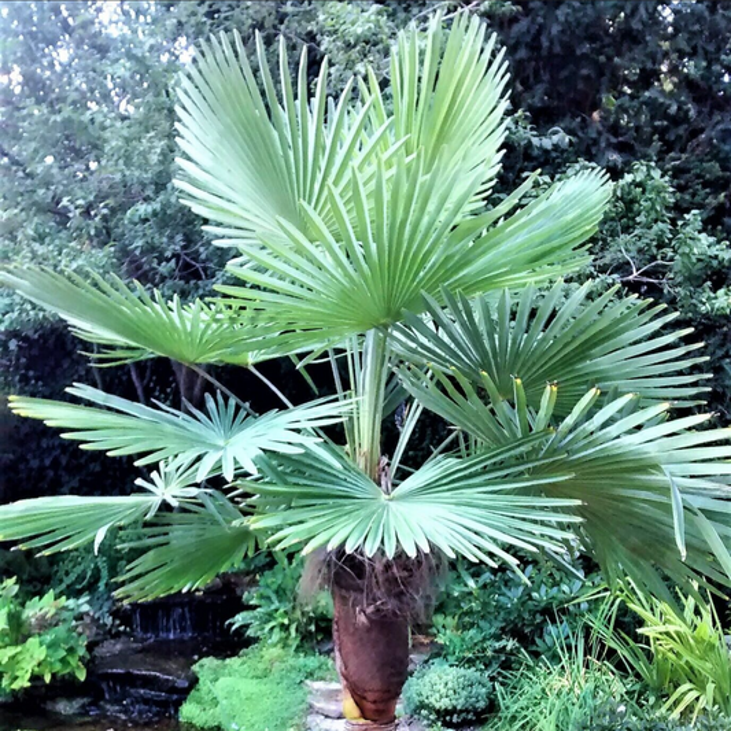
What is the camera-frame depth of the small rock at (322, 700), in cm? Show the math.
Edges: (326, 681), (326, 717)
Actual size across the line of sight ≈ 17.4 cm
Size in pixels = 717 - 681 = 36 px
Focal length ≈ 650 px
Depth = focal length * actual size / size in pixels = 650 * 17.4 / 36 = 314.2 cm
